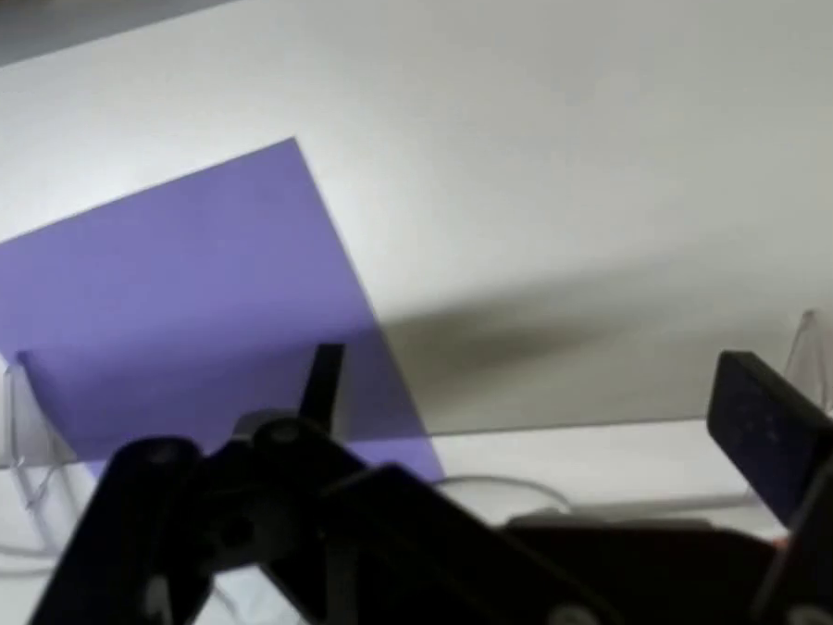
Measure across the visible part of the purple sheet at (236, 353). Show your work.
Real size ≈ 25.7 cm
Edge pixels: (51, 423), (369, 304)
Size in pixels = √((369 - 51)² + (423 - 304)²) = 340 px
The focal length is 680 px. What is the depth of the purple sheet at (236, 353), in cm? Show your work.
Depth = focal length · real size / size in pixels = 680 · 25.7 / 340 = 51.4 cm
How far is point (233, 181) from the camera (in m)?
0.45
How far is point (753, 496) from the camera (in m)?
0.64
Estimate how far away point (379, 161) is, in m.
0.46
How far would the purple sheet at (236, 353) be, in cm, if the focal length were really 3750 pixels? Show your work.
Depth = focal length · real size / size in pixels = 3750 · 25.7 / 340 = 283.5 cm
